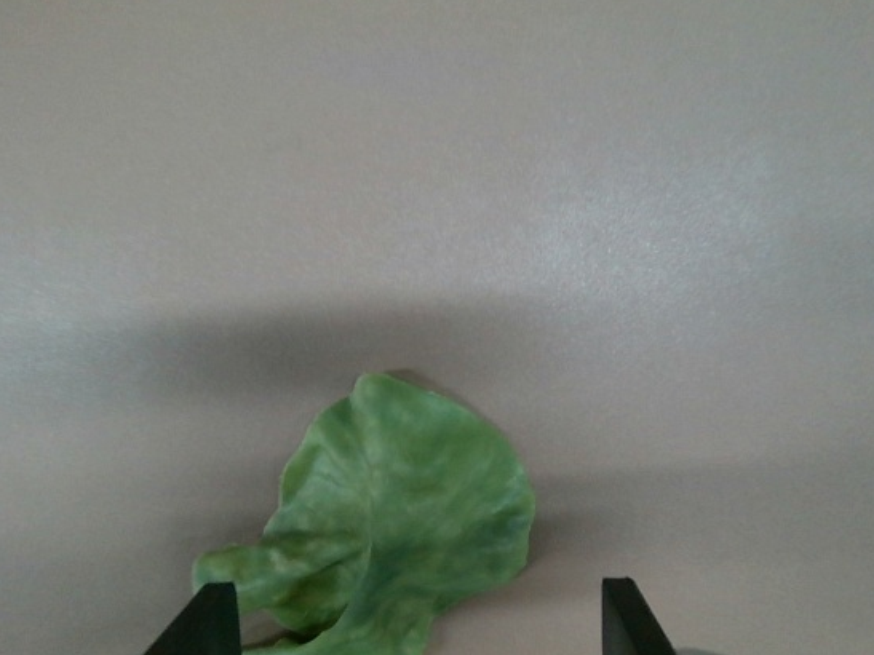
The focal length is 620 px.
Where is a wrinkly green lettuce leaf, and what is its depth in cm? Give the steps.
Location: (403, 516)
Edge pixels: (287, 466), (430, 623)
Size in the image = √((430 - 287)² + (623 - 466)²) = 212 px
Actual size ≈ 7.5 cm
Distance = focal length × actual size / size in the image = 620 × 7.5 / 212 = 21.9 cm
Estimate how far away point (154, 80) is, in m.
0.21
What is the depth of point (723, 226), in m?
0.21
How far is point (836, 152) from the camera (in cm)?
20.3
